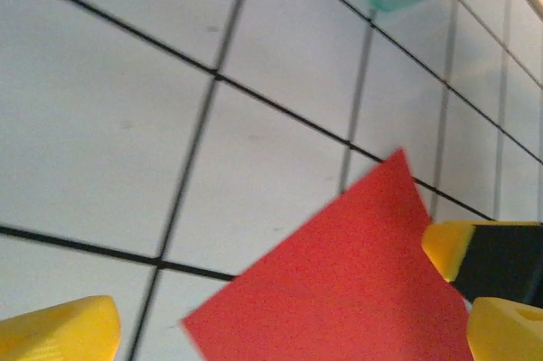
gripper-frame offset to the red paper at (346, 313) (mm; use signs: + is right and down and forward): [35, 100, 96]
